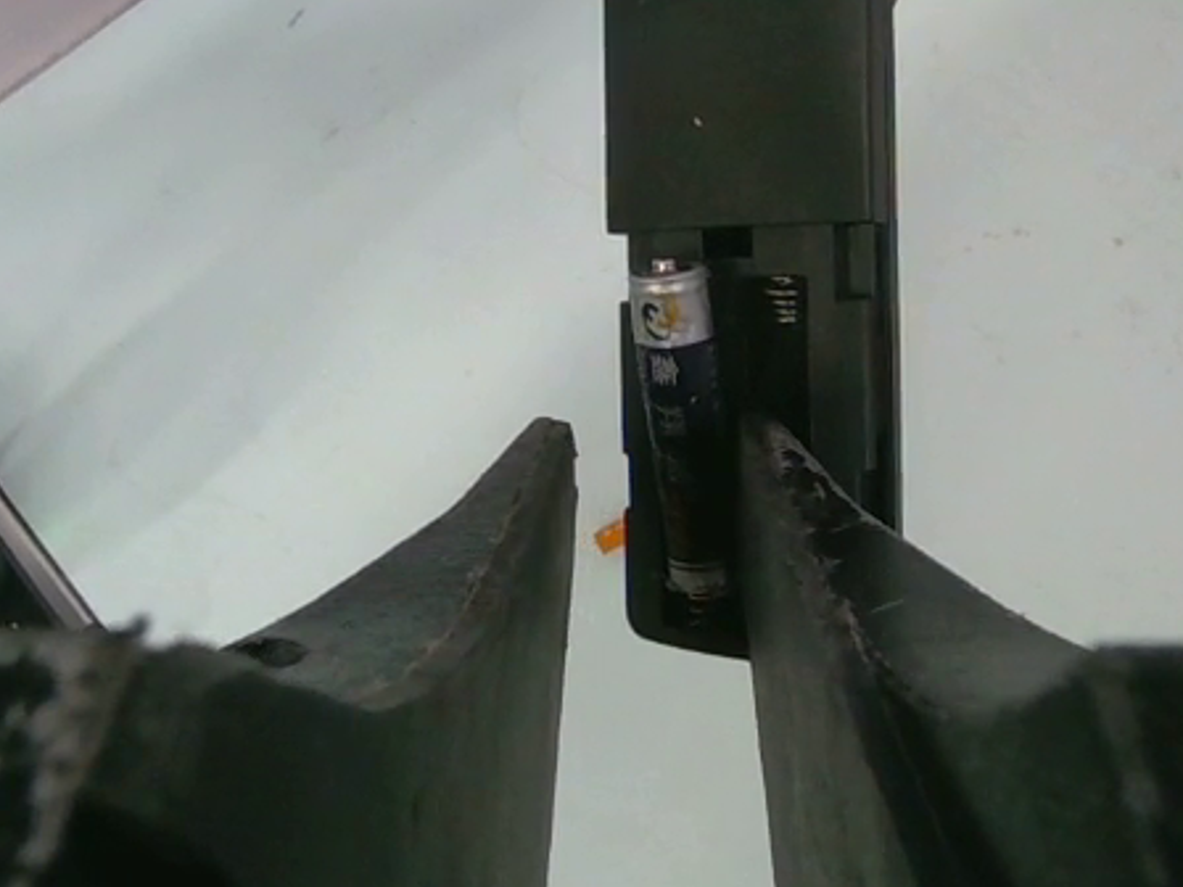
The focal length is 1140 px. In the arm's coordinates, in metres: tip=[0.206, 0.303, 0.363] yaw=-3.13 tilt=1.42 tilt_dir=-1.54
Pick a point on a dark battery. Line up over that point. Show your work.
Dark battery: at (669, 291)
Going straight down, the gripper lands at: (654, 438)
Error right in the image ≈ 0.004 m
Error up in the image ≈ 0.011 m
Image right, in the arm's axes = (cos(yaw), sin(yaw)) = (cos(-3.13), sin(-3.13)) = (-1.000, -0.012)
Image up, in the arm's axes = (-sin(yaw), cos(yaw)) = (0.012, -1.000)
Move = error right × image right + error up × image up = 0.004 × (-1.000, -0.012) + 0.011 × (0.012, -1.000) = (-0.004, -0.011) m
Goal = tip + move = (0.206, 0.303) + (-0.004, -0.011) = (0.202, 0.292) m
Length of the move = √((-0.004)² + (-0.011)²) = 0.012 m
Lined up to begin with (within 0.02 m)? 0.012 < 0.02, so yes
